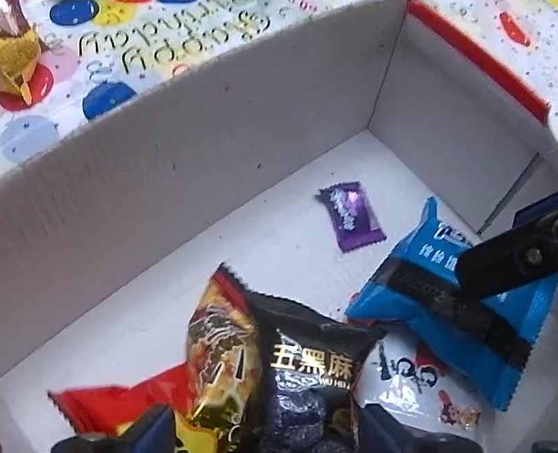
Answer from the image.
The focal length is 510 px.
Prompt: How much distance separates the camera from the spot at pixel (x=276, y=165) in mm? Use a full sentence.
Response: The spot at pixel (x=276, y=165) appears at a camera distance of 282 mm.

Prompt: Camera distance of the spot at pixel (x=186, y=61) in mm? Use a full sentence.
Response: Measured from the camera, the spot at pixel (x=186, y=61) is 346 mm away.

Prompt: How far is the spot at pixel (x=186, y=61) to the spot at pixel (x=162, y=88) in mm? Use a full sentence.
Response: Measured in 3D, the distance from the spot at pixel (x=186, y=61) to the spot at pixel (x=162, y=88) is 178 mm.

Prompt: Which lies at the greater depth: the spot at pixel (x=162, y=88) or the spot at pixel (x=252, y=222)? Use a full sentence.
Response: From the camera's viewpoint, the farther of the spot at pixel (x=162, y=88) and the spot at pixel (x=252, y=222) is the spot at pixel (x=252, y=222).

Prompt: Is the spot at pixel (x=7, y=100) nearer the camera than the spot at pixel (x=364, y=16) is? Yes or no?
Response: No

